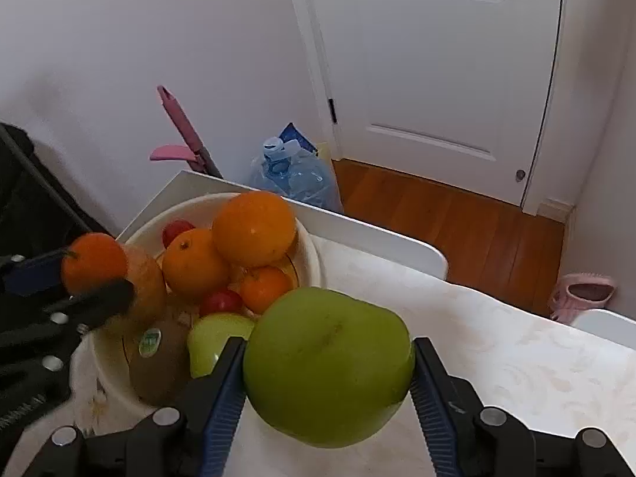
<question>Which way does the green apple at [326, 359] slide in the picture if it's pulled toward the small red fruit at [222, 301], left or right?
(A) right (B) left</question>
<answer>B</answer>
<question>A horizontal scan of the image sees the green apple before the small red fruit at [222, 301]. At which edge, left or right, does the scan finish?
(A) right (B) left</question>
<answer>B</answer>
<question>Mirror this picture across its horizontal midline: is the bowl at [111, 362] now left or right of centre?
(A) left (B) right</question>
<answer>A</answer>
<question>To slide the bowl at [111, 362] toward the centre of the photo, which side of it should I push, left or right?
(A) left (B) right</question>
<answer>A</answer>
